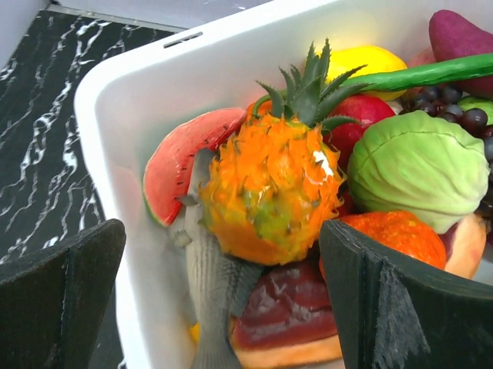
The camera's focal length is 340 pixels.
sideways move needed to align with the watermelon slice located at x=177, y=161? 2.0 in left.
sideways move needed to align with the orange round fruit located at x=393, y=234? 4.2 in right.
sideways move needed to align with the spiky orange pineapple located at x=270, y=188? 1.1 in right.
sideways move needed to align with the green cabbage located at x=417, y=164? 5.2 in right.
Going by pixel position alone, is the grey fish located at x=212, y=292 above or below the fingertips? Below.
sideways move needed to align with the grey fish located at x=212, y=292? 0.5 in left.
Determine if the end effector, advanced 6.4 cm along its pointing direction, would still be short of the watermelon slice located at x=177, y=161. Yes.
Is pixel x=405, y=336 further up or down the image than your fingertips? Down.
